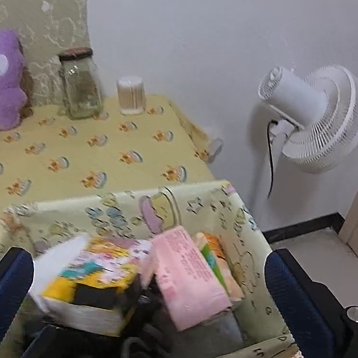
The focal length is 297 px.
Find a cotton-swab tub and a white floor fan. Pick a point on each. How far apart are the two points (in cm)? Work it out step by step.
Cotton-swab tub: at (130, 94), depth ~ 59.9 cm
White floor fan: at (318, 119), depth ~ 61.5 cm
Difference across the image ~ 44.2 cm
Depth difference = 61.5 - 59.9 = 1.6 cm
Distance = sqrt(difference across the image**2 + depth difference**2) = sqrt(44.2**2 + 1.6**2) = 44.2 cm
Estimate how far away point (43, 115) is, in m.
0.645
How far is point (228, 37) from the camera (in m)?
0.687
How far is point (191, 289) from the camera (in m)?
0.187
